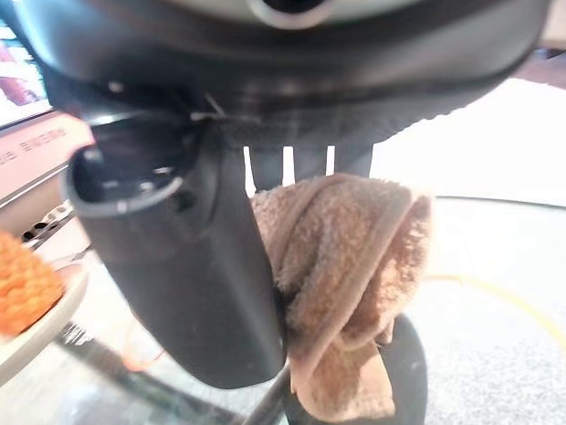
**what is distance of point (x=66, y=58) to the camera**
0.046 metres

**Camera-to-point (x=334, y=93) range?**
0.053 metres

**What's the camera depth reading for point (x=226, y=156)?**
0.061 metres

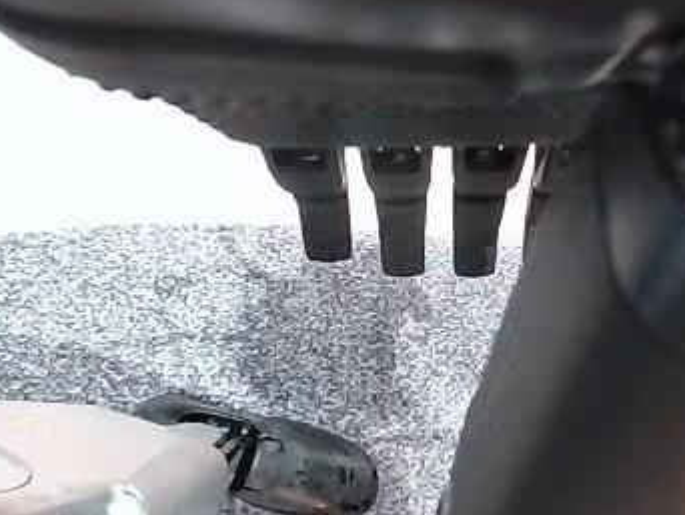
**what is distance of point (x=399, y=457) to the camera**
0.481 metres

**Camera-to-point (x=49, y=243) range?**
0.492 metres

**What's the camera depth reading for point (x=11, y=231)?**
0.491 metres

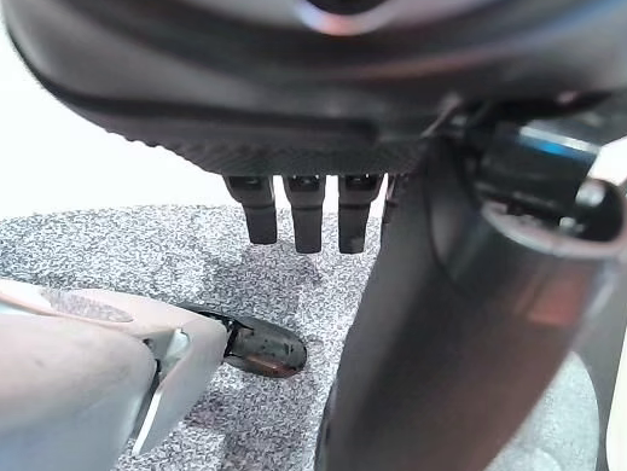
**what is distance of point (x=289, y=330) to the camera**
0.494 metres

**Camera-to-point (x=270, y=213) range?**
0.160 metres

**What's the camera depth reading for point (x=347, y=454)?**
0.077 metres

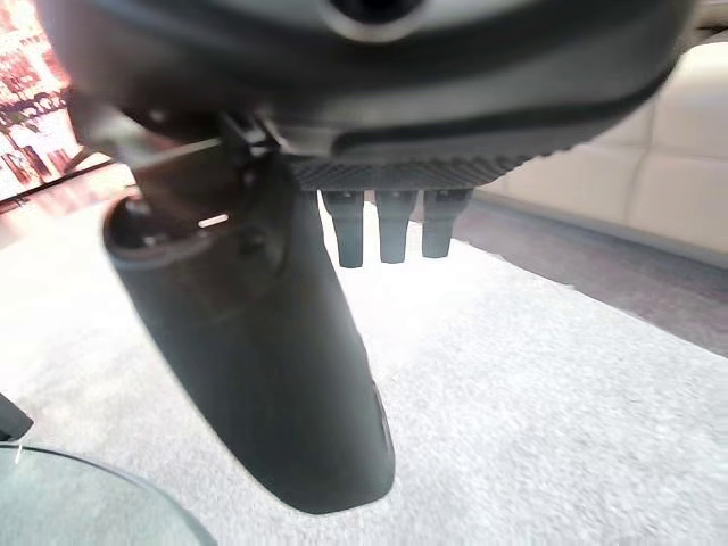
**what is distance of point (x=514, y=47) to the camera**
0.044 metres

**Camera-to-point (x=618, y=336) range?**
0.501 metres

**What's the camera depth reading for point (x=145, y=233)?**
0.055 metres

